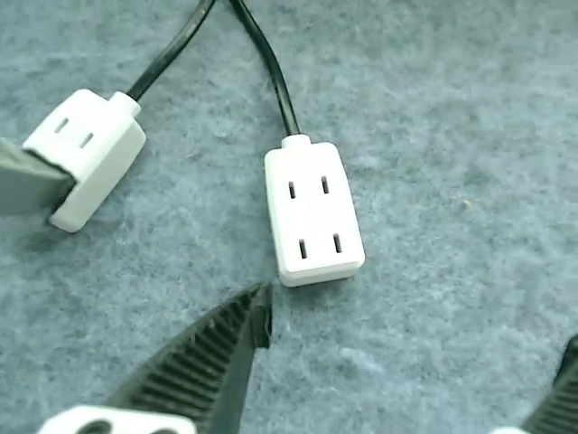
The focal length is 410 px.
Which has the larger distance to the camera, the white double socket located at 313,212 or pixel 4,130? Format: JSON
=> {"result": "pixel 4,130"}
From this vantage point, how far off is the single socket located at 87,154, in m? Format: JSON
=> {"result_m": 0.148}
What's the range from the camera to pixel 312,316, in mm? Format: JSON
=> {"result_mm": 150}
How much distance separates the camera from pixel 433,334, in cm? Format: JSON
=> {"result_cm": 14.8}
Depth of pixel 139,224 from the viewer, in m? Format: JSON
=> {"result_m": 0.160}
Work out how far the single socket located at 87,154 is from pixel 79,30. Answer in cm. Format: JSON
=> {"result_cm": 8.3}
